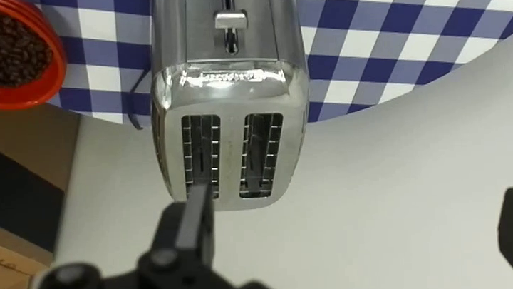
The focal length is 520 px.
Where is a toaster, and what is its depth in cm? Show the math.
Location: (229, 60)
Endpoints: (152, 80), (308, 80)
Span in the image = 308 - 152 = 156 px
Actual span ≈ 13.9 cm
Distance from the camera = focal length · actual span / span in the image = 520 · 13.9 / 156 = 46.3 cm
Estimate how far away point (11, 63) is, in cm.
59.2
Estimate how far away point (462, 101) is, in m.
0.81
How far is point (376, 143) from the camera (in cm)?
83.7
